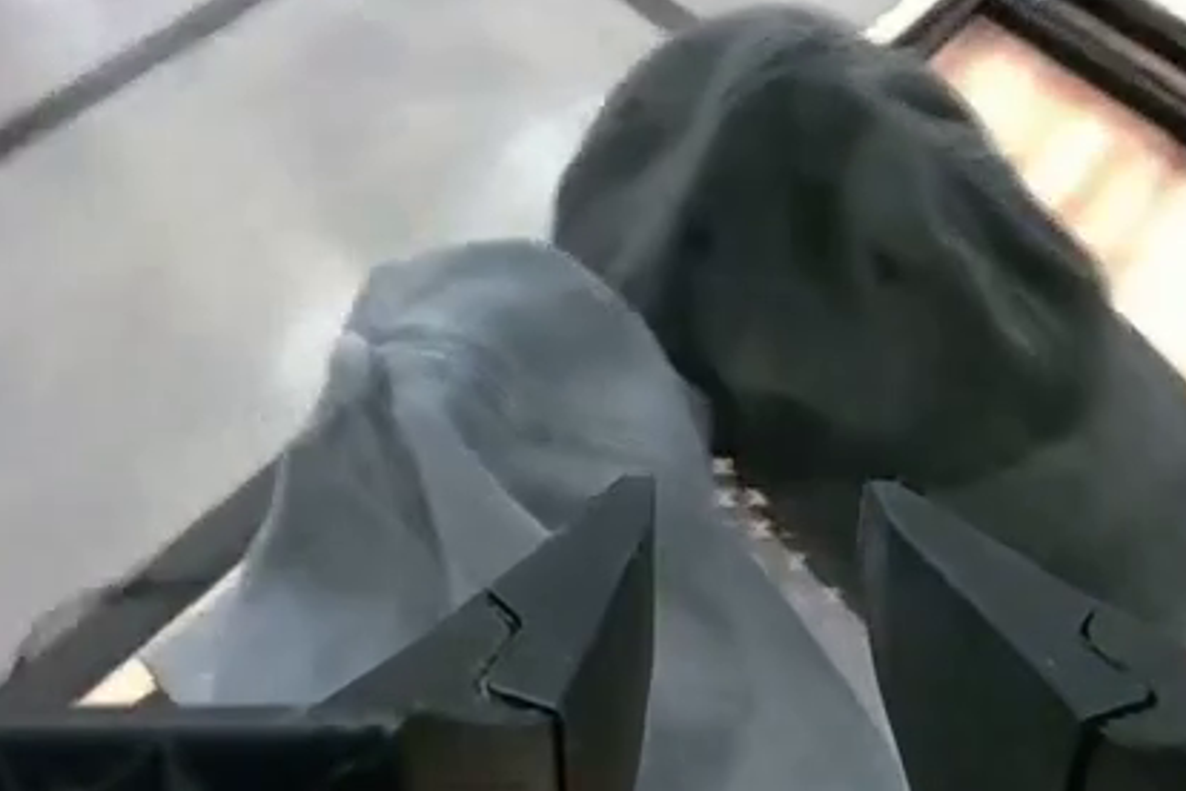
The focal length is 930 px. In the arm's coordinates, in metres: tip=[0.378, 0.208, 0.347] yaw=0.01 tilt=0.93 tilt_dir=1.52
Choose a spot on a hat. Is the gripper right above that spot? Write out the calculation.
Hat: pixel (803, 213)
Going straight down, the gripper lands at: (675, 774)
Error right in the picture ≈ 0.038 m
Error up in the picture ≈ 0.156 m
Picture right, in the arm's axes = (cos(yaw), sin(yaw)) = (cos(0.01), sin(0.01)) = (1.000, 0.010)
Picture up, in the arm's axes = (-sin(yaw), cos(yaw)) = (-0.010, 1.000)
Move = error right × picture right + error up × picture up = 0.038 × (1.000, 0.010) + 0.156 × (-0.010, 1.000) = (0.036, 0.156) m
New position = tip + move = (0.378, 0.208) + (0.036, 0.156) = (0.414, 0.364) m
Distance to move = √(0.036² + 0.156²) = 0.160 m
Lined up (within 0.02 m)? 0.160 ≥ 0.02, so no
